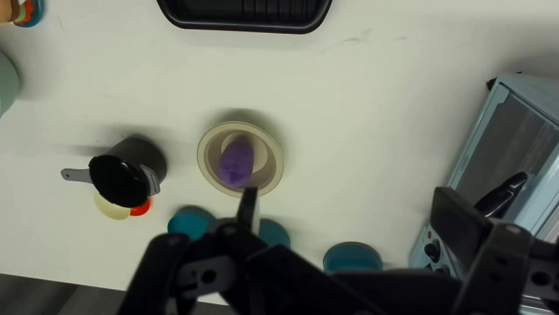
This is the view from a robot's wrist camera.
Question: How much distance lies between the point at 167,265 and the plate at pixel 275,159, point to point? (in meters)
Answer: about 0.464 meters

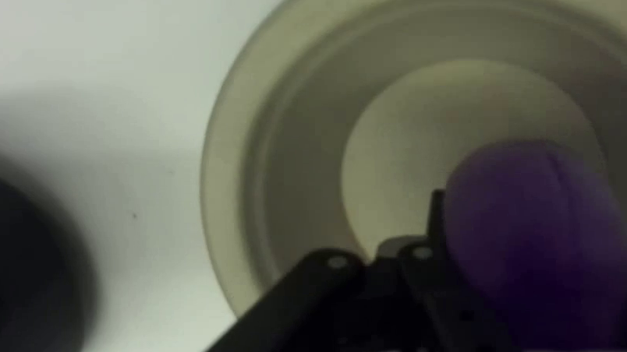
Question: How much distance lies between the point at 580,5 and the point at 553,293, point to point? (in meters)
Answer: about 0.068 meters

